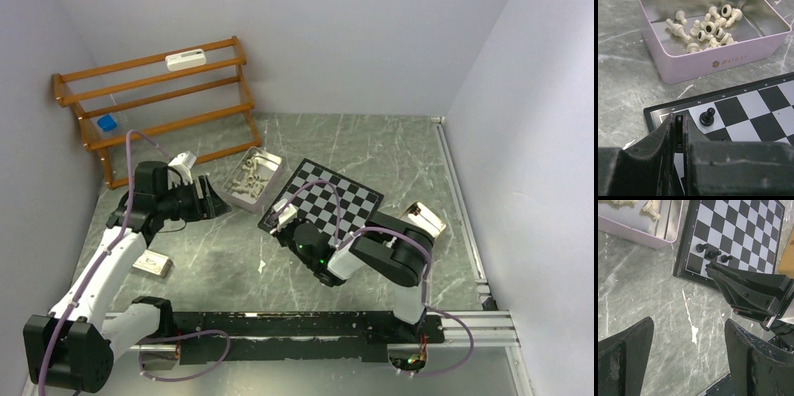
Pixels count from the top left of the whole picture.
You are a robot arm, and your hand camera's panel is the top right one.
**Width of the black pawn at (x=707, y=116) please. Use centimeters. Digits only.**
1.5

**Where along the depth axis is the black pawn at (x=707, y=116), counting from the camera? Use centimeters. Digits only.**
18.0

